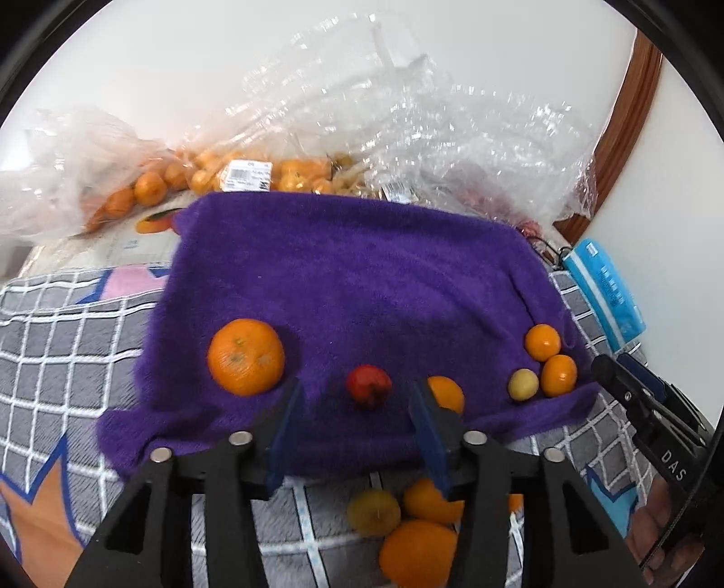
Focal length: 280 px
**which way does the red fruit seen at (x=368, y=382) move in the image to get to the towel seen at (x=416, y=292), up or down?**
Up

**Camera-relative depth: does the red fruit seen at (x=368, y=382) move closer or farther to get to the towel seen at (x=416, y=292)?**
Farther

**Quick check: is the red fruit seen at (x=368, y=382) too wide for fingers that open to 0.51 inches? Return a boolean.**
True

